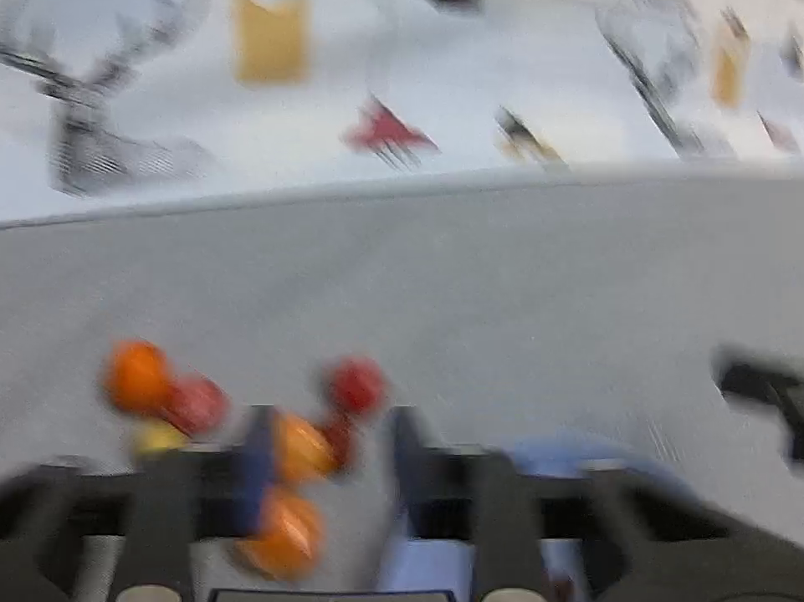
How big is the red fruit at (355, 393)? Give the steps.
Real size ≈ 3.2 cm
Edge pixels: (355, 357), (355, 415)
Size in pixels = 415 − 357 = 58 px
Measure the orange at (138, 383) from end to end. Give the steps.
Real size ≈ 3.6 cm
Edge pixels: (138, 341), (138, 412)
Size in pixels = 412 − 341 = 71 px
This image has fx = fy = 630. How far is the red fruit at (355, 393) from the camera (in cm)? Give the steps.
Depth = focal length × real size / size in pixels = 630 × 3.2 / 58 = 34.8 cm
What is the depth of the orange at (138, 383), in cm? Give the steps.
Depth = focal length × real size / size in pixels = 630 × 3.6 / 71 = 31.9 cm
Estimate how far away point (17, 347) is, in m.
0.327
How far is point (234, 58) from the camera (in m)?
0.494
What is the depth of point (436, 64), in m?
0.559
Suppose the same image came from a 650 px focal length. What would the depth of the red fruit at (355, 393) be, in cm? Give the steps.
Depth = focal length × real size / size in pixels = 650 × 3.2 / 58 = 35.9 cm
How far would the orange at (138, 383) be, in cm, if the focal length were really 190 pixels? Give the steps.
Depth = focal length × real size / size in pixels = 190 × 3.6 / 71 = 9.6 cm
